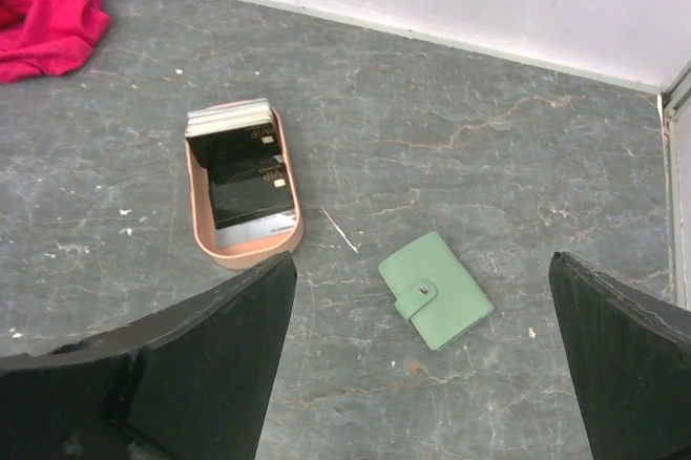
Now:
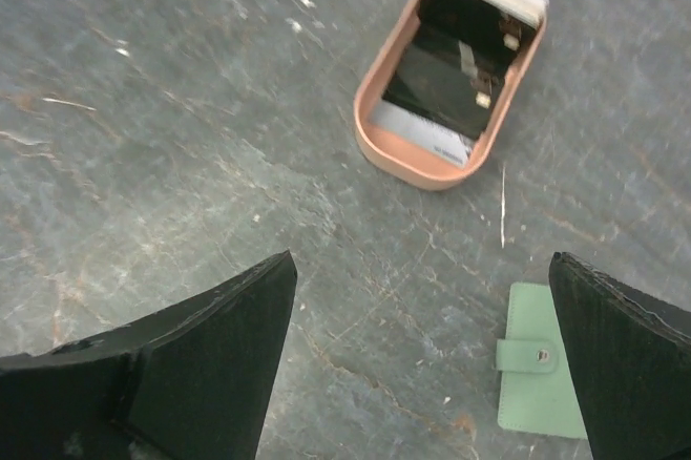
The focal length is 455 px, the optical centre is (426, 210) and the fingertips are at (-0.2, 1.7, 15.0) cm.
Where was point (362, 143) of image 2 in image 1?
[224, 261]
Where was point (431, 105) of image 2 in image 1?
[250, 209]
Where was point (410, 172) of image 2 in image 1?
[265, 253]
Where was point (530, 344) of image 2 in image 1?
[413, 289]
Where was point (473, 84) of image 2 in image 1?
[266, 179]
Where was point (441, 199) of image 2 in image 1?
[298, 255]
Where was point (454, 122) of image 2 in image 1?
[271, 208]
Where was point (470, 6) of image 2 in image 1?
[228, 138]
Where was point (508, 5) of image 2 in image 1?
[247, 122]
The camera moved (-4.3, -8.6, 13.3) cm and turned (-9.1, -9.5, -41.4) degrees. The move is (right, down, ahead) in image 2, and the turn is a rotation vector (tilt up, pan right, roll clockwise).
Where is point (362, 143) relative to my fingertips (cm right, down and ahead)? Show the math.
In image 1: (224, 261)
Lens distortion: small
Without the rotation = (224, 261) rotated by (9.1, 9.5, 41.4) degrees = (341, 78)
Disparity in y = 78 - 143 = -65 px
Pixels from centre = 78 - 210 = -132 px
Depth = (focal length · move down - pixels from centre · move ahead) / disparity = (455 · (-8.6) - (-132) · 13.3) / (-65) = (-3913 - (-1755.6)) / (-65) = -2157.4 / (-65) = 33.2 cm
Right of the camera = (x - centre x) · depth / focal length = (362 - 426) · 33.2 / 455 = -4.7 cm
Down from the camera = (y - centre y) · depth / focal length = (143 - 210) · 33.2 / 455 = -4.9 cm
Offset = (right, down, depth) - fingertips = (-4.7, -4.9, 33.2) - (-0.2, 1.7, 15.0) = (-4.5, -6.6, 18.2) cm
Would the fingertips close on that exact spot? no
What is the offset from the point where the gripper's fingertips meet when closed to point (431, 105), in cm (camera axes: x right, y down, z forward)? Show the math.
In image 1: (250, 209)
Lens distortion: small
Without the rotation = (250, 209) rotated by (9.1, 9.5, 41.4) degrees = (390, 54)
Disparity in y = 54 - 105 = -51 px
Pixels from centre = 54 - 210 = -156 px
Depth = (focal length · move down - pixels from centre · move ahead) / disparity = (455 · (-8.6) - (-156) · 13.3) / (-51) = (-3913 - (-2074.8)) / (-51) = -1838.2 / (-51) = 36.0 cm
Right of the camera = (x - centre x) · depth / focal length = (431 - 426) · 36.0 / 455 = 0.4 cm
Down from the camera = (y - centre y) · depth / focal length = (105 - 210) · 36.0 / 455 = -8.3 cm
Offset = (right, down, depth) - fingertips = (0.4, -8.3, 36.0) - (-0.2, 1.7, 15.0) = (0.6, -10.0, 21.0) cm
Would the fingertips close on that exact spot? no
